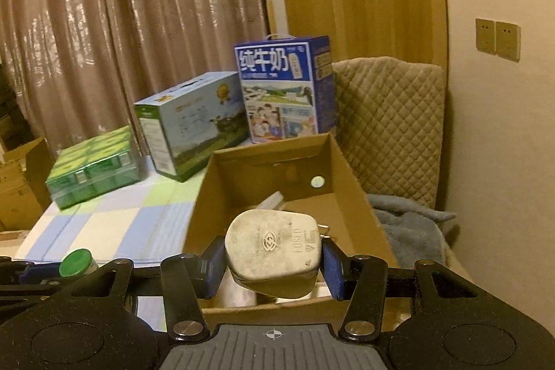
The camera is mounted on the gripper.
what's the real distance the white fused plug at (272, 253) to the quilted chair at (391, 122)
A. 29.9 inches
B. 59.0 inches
A. 29.9 inches

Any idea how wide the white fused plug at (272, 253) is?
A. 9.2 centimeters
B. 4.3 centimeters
B. 4.3 centimeters

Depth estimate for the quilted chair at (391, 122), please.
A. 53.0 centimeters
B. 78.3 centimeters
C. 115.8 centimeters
B. 78.3 centimeters

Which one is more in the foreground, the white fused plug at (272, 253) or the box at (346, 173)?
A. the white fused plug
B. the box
A. the white fused plug

